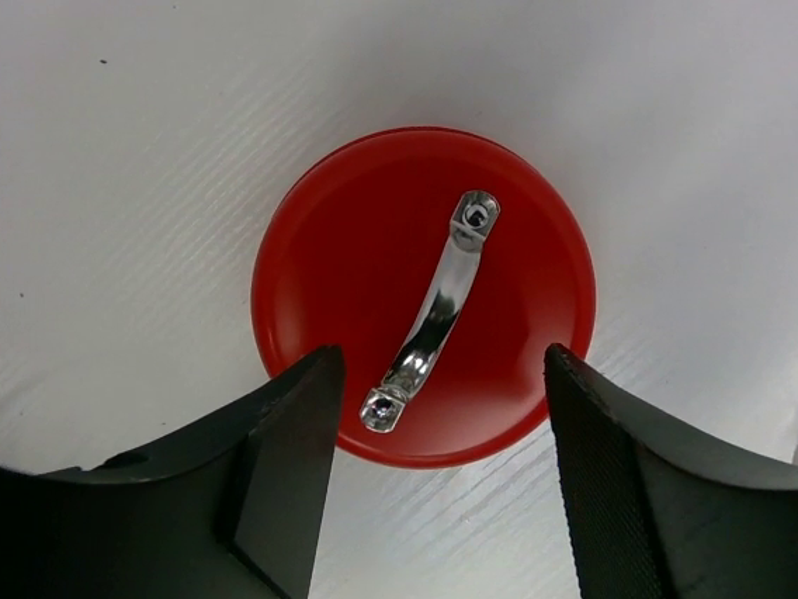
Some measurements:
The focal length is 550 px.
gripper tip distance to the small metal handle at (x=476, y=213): 4.2 cm.
